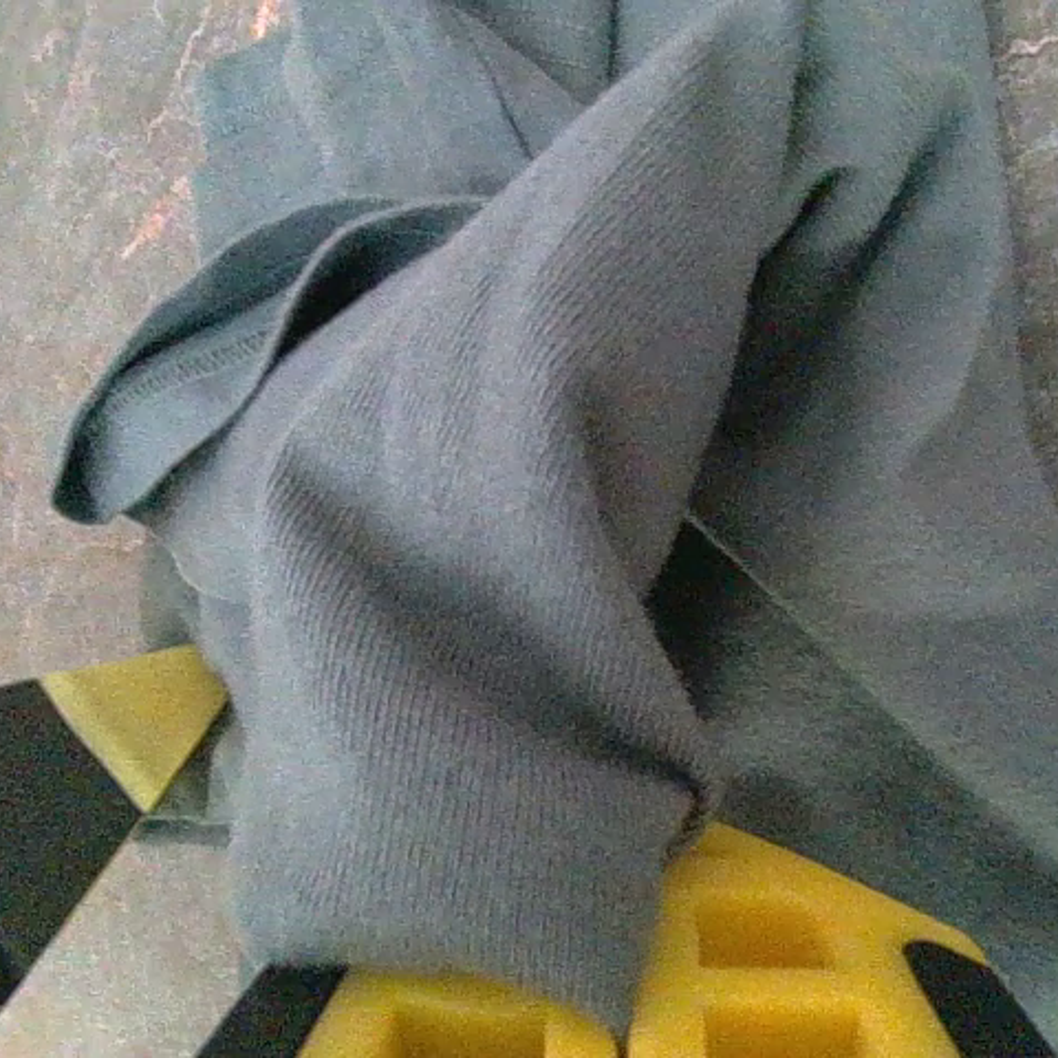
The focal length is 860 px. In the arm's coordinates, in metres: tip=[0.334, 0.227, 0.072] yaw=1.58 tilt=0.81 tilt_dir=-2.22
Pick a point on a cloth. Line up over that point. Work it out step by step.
Cloth: at (567, 435)
Spot straight below the gripper: (839, 752)
Offset right in the picture ~ 0.008 m (as if seen from straight overhead; perspective puts the point's pixel left of the landing spot)
Offset up in the picture ~ 0.042 m
Picture right, in the arm's axes = (cos(yaw), sin(yaw)) = (cos(1.58), sin(1.58)) = (-0.009, 1.000)
Picture up, in the arm's axes = (-sin(yaw), cos(yaw)) = (-1.000, -0.009)
Move = offset right * picture right + offset up * picture up = 0.008 * (-0.009, 1.000) + 0.042 * (-1.000, -0.009) = (-0.042, 0.008) m
Target = tip + move = (0.334, 0.227) + (-0.042, 0.008) = (0.292, 0.235) m
Length of the move = sqrt((-0.042)**2 + 0.008**2) = 0.043 m
Lined up to begin with (within 0.02 m)? 0.043 >= 0.02, so no
